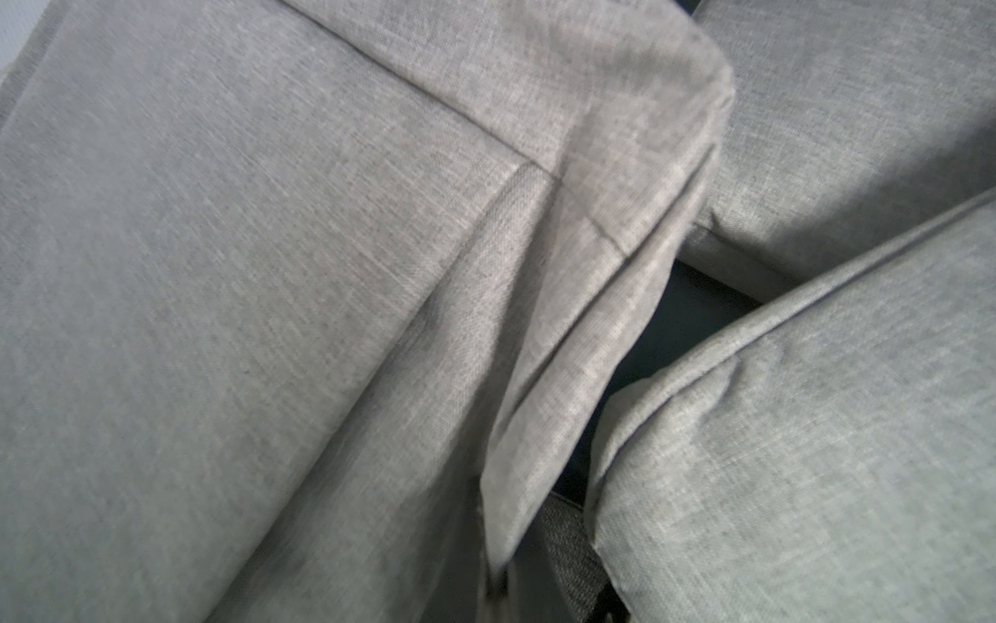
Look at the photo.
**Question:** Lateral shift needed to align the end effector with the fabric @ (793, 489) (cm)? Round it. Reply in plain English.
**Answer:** The TCP must translate sideways to align with the fabric @ (793, 489), by 7 cm right.

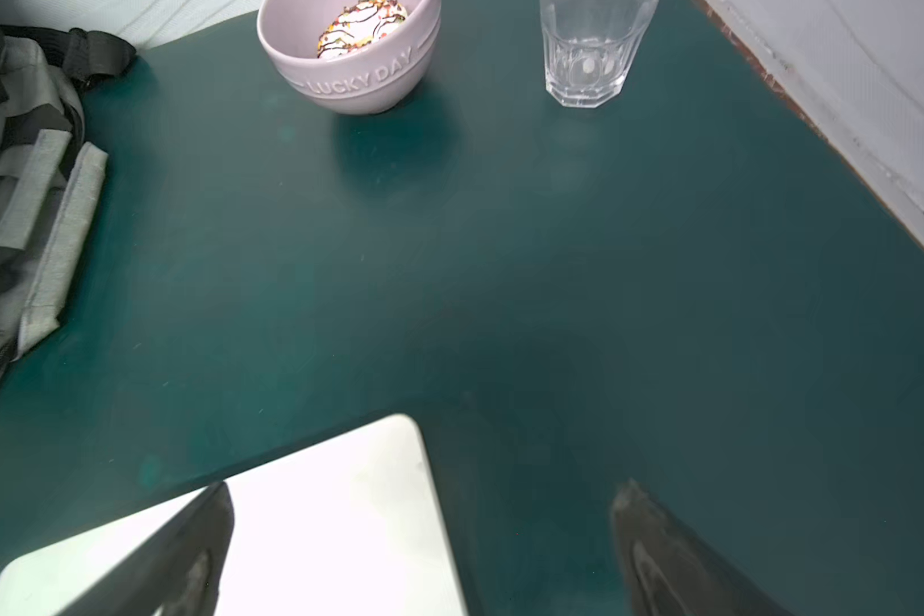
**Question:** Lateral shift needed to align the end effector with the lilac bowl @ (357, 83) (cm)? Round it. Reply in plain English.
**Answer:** The TCP must translate sideways to align with the lilac bowl @ (357, 83), by 3 cm left.

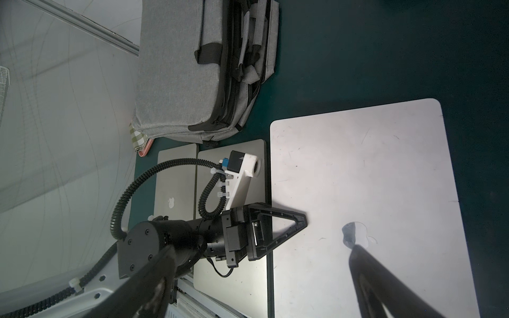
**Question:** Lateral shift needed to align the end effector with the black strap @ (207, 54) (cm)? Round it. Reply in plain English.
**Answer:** The TCP must translate sideways to align with the black strap @ (207, 54), by 10 cm left.

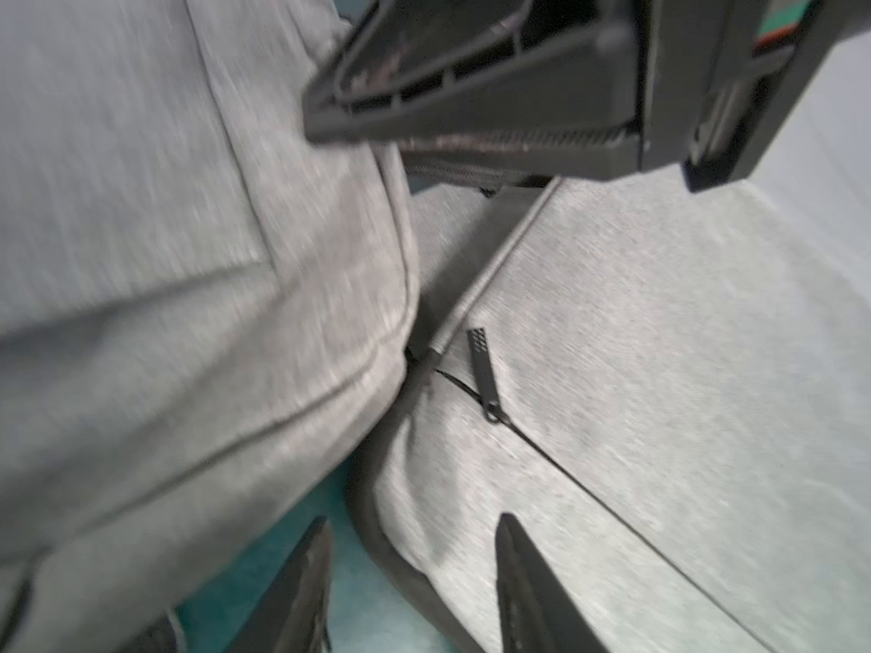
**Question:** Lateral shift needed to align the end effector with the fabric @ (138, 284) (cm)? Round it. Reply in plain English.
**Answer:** The TCP must translate sideways to align with the fabric @ (138, 284), by 6 cm left.

